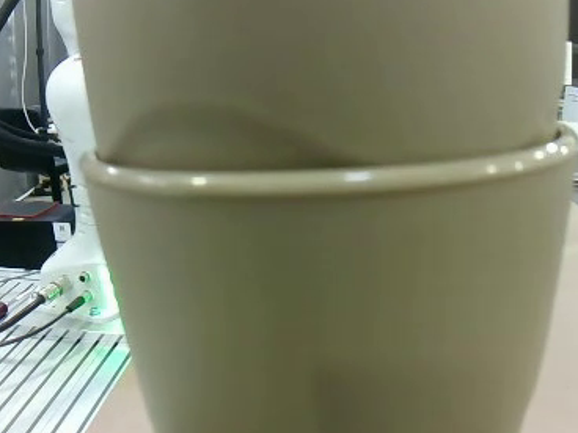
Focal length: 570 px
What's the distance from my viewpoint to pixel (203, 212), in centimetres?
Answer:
Maybe 6.1 centimetres.
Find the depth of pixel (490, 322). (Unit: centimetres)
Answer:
6.7 centimetres from the camera.
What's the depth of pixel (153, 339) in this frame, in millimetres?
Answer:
Roughly 73 millimetres.
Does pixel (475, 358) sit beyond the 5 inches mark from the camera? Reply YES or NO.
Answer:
NO
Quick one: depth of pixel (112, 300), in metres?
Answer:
Its depth is about 0.800 metres.
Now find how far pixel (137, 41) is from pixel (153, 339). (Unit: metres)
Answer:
They're about 0.039 metres apart.
